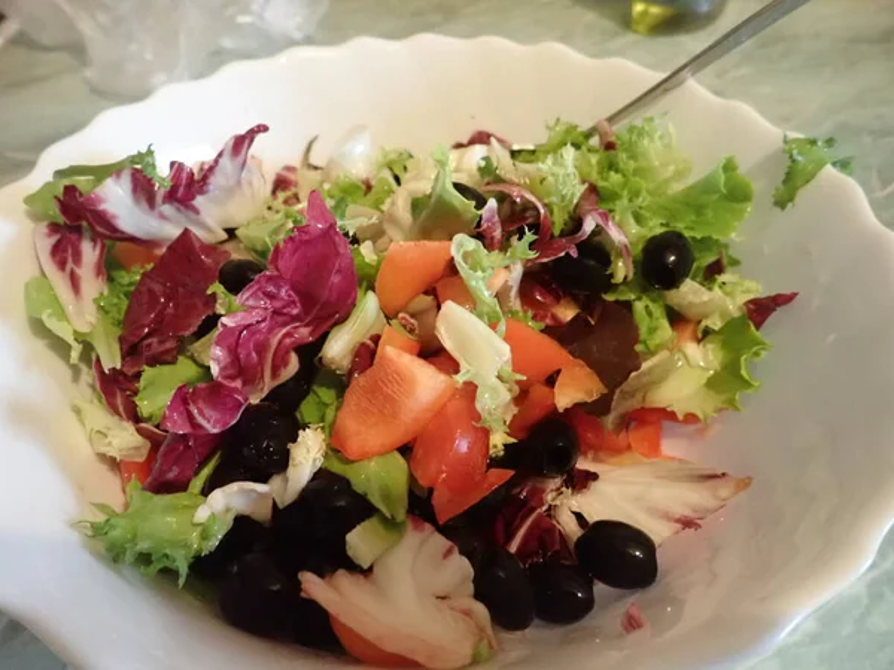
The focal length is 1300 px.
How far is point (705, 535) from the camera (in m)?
0.424
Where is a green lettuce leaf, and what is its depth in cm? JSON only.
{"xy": [696, 374], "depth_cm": 45.7}
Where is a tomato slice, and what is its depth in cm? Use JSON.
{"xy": [389, 404], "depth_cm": 41.1}
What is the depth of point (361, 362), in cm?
42.5
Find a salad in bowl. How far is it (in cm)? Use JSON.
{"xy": [407, 374], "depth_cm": 40.9}
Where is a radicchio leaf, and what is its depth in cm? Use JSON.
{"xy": [176, 203], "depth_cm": 47.2}
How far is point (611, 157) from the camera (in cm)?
49.2
